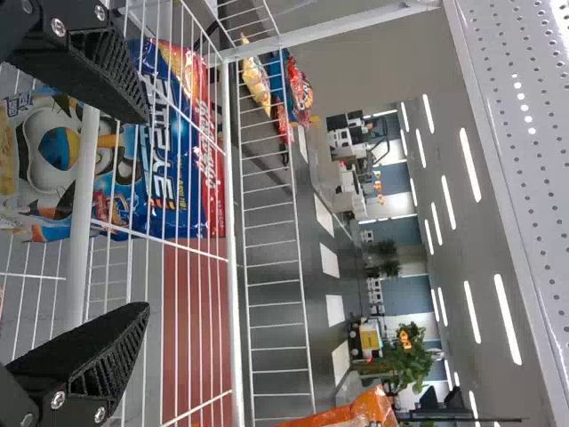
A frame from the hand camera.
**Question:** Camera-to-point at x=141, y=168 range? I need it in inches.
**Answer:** 17.1 inches

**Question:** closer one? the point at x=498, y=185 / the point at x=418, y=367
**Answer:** the point at x=498, y=185

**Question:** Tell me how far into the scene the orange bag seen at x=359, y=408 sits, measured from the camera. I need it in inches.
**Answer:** 14.9 inches

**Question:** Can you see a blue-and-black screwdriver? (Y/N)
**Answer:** N

